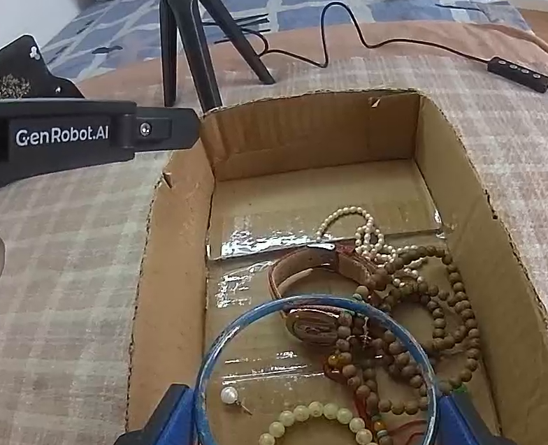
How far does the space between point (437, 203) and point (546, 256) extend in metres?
0.083

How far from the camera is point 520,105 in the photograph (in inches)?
14.04

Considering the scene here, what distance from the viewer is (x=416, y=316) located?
0.748ft

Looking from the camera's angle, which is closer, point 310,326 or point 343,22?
point 310,326

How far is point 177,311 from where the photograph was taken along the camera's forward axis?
227 millimetres

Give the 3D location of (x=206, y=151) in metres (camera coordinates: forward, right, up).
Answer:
(0.314, -0.050, 0.053)

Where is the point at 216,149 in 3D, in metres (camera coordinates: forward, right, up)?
(0.316, -0.043, 0.054)

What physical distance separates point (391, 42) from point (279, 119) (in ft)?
0.869

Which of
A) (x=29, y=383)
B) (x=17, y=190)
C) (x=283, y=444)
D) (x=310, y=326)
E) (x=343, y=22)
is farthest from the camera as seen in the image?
(x=343, y=22)

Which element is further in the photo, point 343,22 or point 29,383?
point 343,22

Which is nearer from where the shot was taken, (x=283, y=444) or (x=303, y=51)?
(x=283, y=444)

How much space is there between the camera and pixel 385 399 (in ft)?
0.610

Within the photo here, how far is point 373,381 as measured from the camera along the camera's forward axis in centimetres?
19.8

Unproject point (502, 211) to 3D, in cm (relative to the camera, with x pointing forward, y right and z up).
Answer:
(27.2, 15.9, 1.2)

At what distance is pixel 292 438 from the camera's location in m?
0.192

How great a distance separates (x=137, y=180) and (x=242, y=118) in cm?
12.8

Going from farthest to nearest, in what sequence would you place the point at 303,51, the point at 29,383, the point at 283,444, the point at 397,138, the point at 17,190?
the point at 303,51 → the point at 17,190 → the point at 397,138 → the point at 29,383 → the point at 283,444

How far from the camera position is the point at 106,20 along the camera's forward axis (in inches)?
34.48

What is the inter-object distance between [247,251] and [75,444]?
0.166m

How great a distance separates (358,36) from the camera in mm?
504

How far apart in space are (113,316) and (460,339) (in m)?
0.219

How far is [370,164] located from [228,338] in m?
0.222

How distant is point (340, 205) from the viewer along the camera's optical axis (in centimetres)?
29.2
